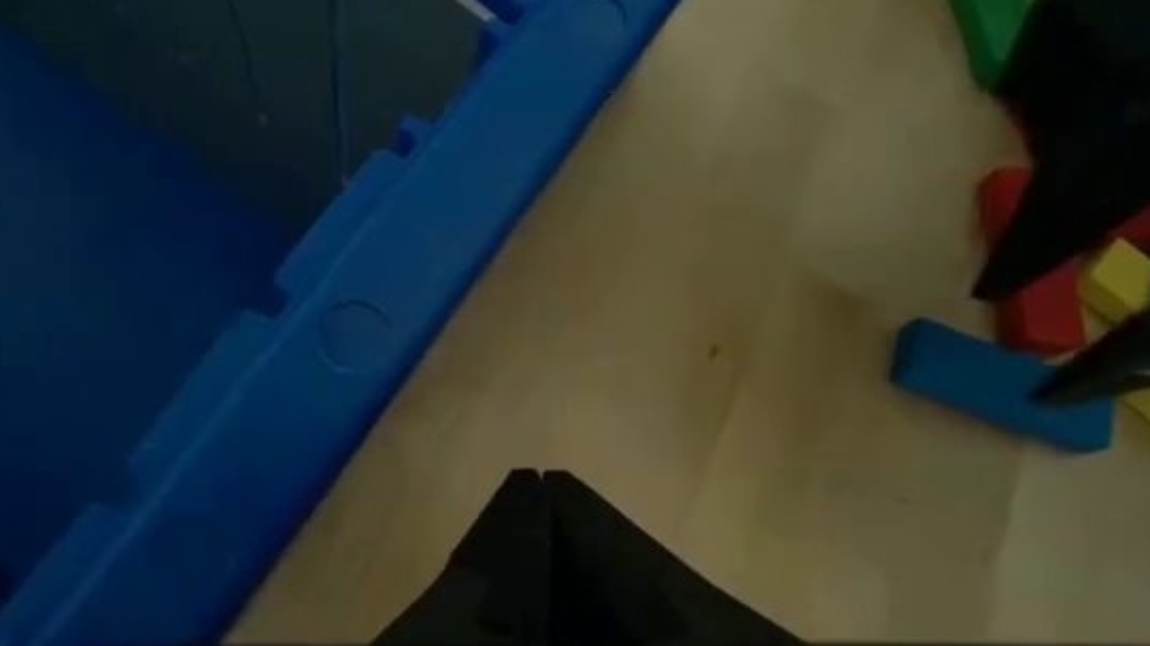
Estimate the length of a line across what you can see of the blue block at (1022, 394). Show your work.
True size ≈ 9.7 cm
Edges: (895, 349), (1110, 425)
Apparent size = √((1110 - 895)² + (425 - 349)²) = 228 px
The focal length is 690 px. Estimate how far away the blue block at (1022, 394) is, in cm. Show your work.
Depth = focal length × true size / apparent size = 690 × 9.7 / 228 = 29.4 cm
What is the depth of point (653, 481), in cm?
29.2
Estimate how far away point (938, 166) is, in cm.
35.2
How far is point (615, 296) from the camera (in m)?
0.32
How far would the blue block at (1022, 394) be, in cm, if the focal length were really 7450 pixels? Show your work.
Depth = focal length × true size / apparent size = 7450 × 9.7 / 228 = 317.0 cm
